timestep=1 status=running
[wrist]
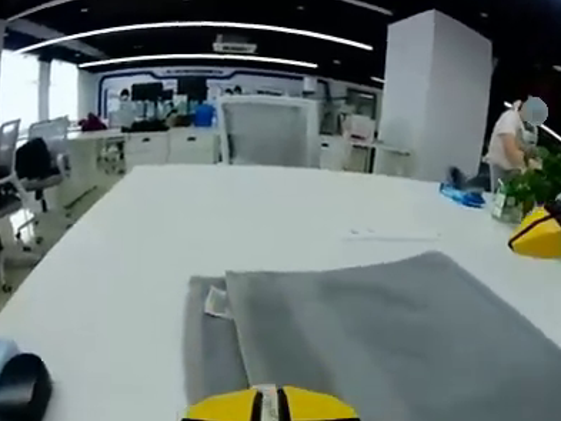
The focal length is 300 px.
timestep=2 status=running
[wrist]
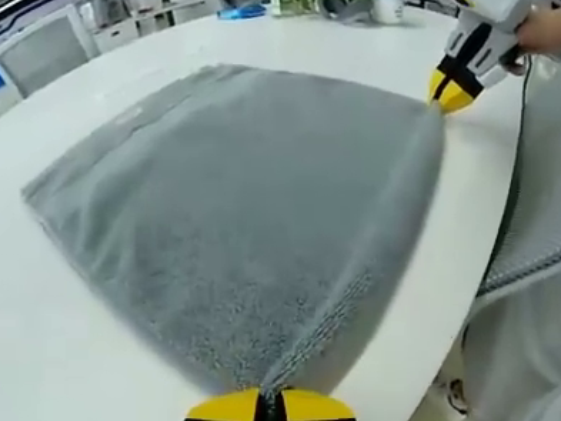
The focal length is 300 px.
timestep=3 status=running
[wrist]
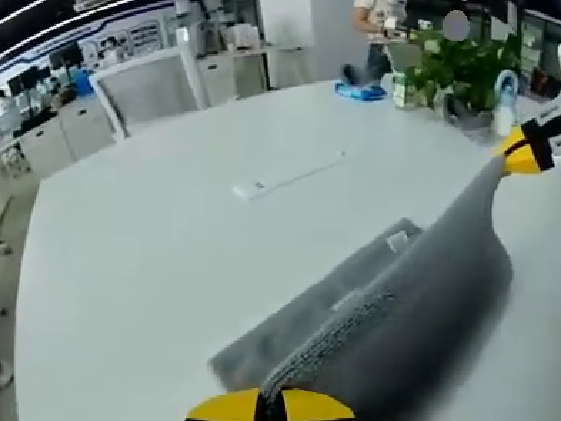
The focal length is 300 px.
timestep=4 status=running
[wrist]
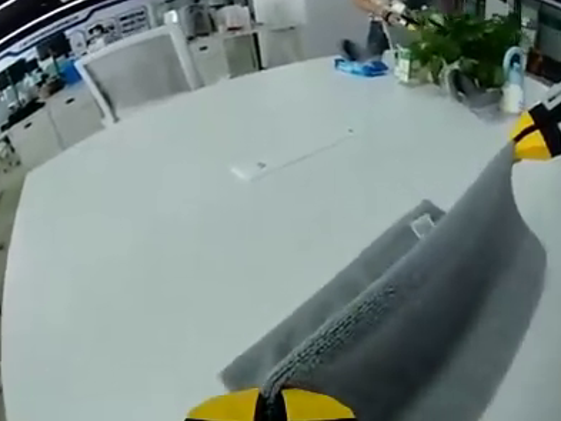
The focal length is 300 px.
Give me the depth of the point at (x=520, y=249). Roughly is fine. 27cm.
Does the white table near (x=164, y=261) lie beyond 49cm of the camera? No.
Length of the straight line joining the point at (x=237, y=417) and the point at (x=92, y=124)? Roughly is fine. 253cm.
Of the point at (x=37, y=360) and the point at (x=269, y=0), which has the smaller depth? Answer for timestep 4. The point at (x=37, y=360).
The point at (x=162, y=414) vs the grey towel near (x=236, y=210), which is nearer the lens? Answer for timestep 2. The point at (x=162, y=414).
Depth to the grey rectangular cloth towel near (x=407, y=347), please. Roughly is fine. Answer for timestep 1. 24cm.
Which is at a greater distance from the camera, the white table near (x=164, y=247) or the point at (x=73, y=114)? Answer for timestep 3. The point at (x=73, y=114).
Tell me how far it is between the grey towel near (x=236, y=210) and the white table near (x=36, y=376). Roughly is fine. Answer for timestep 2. 18cm.
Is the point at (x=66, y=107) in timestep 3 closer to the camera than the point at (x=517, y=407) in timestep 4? No.
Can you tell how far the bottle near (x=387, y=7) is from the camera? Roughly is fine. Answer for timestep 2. 71cm.
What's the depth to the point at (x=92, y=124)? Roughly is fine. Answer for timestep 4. 199cm.
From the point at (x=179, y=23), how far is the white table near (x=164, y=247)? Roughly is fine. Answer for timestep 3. 663cm.
